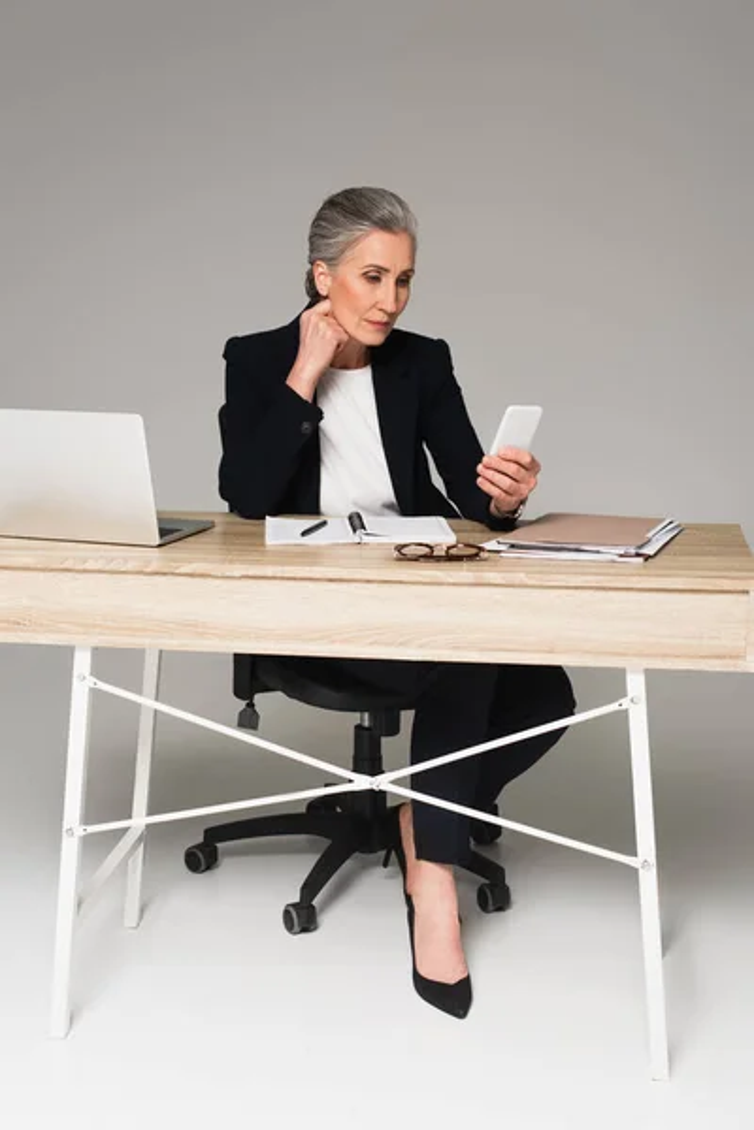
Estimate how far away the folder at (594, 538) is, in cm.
271.5
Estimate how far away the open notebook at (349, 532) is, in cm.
284.6
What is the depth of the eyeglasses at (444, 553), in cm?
261.1
